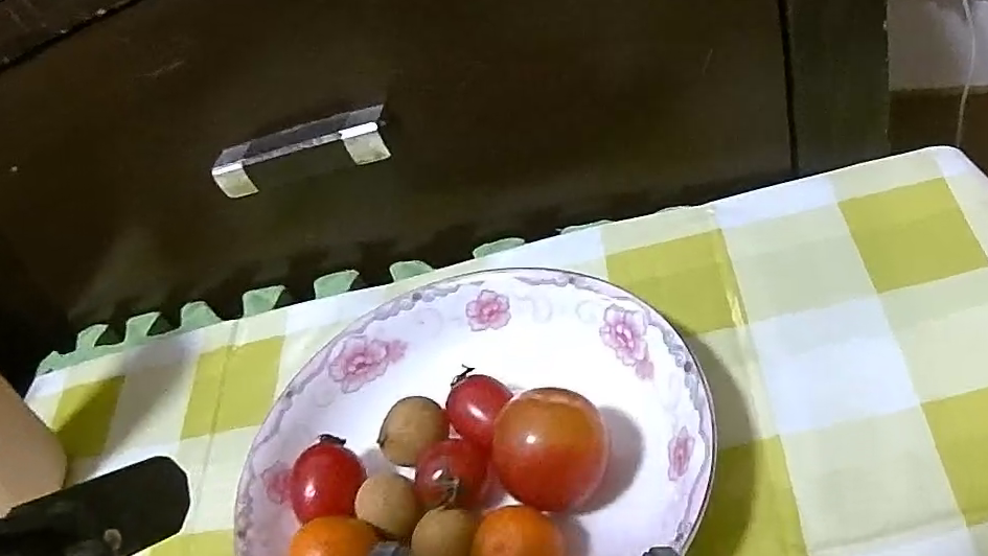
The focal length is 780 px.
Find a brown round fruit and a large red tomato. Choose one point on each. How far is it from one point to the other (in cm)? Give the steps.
Brown round fruit: pixel (412, 423), depth ≈ 30.0 cm
Large red tomato: pixel (552, 433), depth ≈ 26.1 cm
Offset in the image plane ≈ 5.2 cm
Depth offset = 30.0 - 26.1 = 3.9 cm
Total distance = √(offset in the image plane² + depth offset²) = √(5.2² + 3.9²) = 6.5 cm
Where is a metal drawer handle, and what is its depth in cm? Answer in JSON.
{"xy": [343, 140], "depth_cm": 33.7}
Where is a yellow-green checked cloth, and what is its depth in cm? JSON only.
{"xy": [929, 423], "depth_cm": 26.4}
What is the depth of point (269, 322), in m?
0.410
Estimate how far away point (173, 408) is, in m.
0.392
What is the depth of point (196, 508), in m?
0.345
